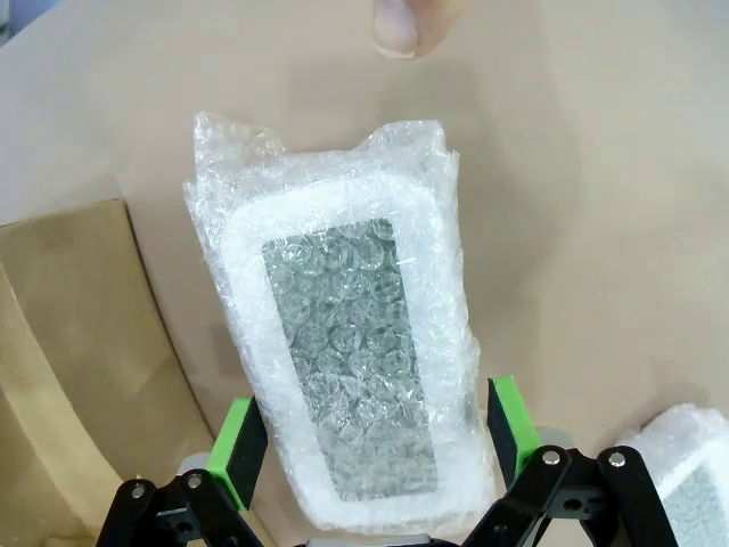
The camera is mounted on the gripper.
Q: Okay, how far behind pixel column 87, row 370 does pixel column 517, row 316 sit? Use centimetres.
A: 5.9 cm.
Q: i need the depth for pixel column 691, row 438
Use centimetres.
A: Roughly 15.6 cm from the viewpoint.
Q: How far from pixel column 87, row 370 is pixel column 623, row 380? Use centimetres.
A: That's roughly 25.4 cm.
